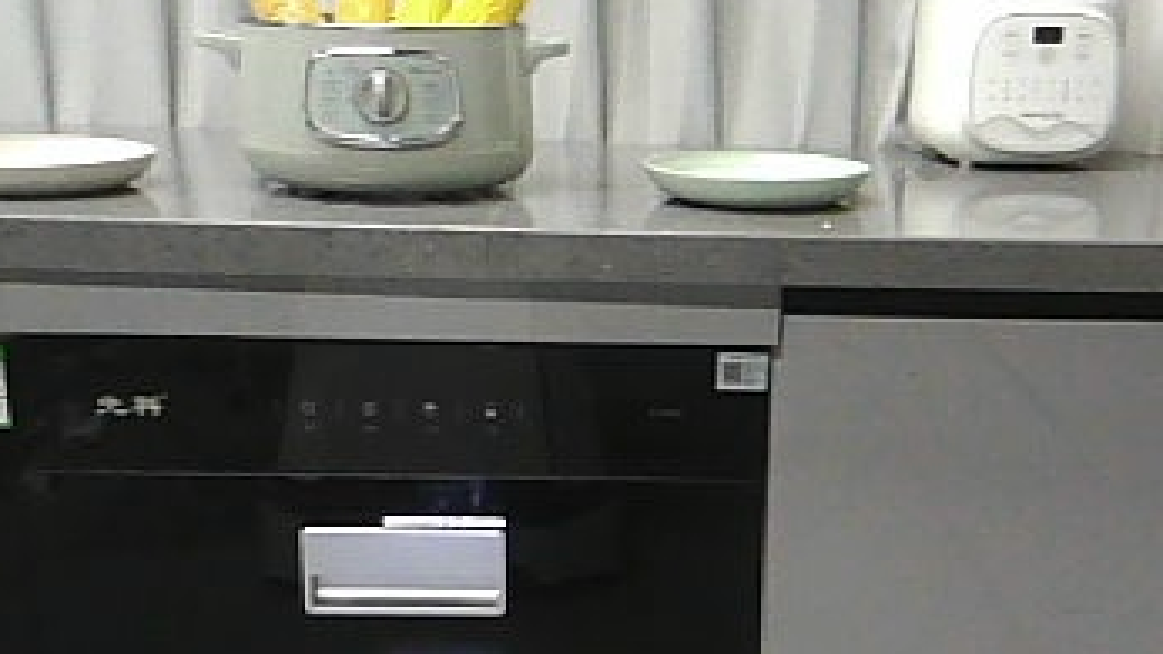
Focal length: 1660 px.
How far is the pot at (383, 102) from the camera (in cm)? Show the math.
Physical span: about 12.6 cm
Endpoints: (383, 25), (383, 192)
Span in the image = 192 - 25 = 167 px
Depth = focal length * physical span / span in the image = 1660 * 12.6 / 167 = 125.2 cm
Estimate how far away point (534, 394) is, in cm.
129.9
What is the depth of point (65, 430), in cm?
129.2
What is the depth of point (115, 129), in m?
1.80
